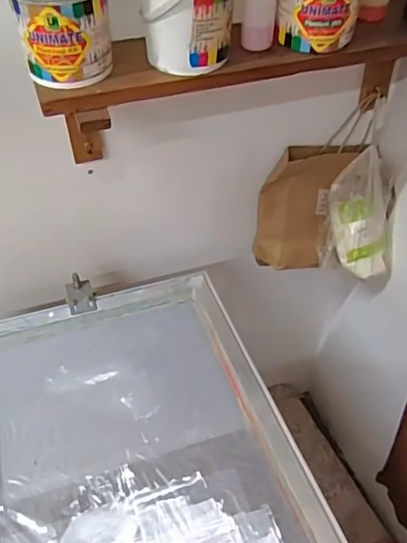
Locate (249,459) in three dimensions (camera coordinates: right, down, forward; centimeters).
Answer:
(6.5, 26.6, 73.5)

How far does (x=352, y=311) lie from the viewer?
4.542ft

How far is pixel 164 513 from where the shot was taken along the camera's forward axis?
2.212ft

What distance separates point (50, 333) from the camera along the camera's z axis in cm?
89.3

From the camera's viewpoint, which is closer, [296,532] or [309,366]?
[296,532]

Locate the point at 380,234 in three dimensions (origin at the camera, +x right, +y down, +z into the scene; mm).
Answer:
(364, -75, 1104)

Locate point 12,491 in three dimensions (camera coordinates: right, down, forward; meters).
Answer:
(-0.260, 0.301, 0.696)

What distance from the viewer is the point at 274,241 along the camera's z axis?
1106mm

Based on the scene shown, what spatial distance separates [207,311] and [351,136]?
1.500 feet

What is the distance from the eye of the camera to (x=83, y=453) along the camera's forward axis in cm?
74.5

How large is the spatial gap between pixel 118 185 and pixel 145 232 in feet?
0.458

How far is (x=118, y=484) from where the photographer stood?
2.316 ft

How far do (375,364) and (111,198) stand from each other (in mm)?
797

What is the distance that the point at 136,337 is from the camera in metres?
0.890

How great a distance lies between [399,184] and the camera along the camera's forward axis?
107.3 cm

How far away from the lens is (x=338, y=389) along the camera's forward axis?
153.5 centimetres

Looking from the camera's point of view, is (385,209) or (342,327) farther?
(342,327)

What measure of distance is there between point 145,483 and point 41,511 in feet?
0.462

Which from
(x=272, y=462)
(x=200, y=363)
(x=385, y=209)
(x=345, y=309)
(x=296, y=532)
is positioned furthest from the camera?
(x=345, y=309)

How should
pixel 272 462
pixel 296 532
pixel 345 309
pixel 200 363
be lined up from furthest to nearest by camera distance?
pixel 345 309, pixel 200 363, pixel 272 462, pixel 296 532

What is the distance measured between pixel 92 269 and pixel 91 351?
237 mm

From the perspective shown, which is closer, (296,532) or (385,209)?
(296,532)

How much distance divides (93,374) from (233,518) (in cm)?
31.8
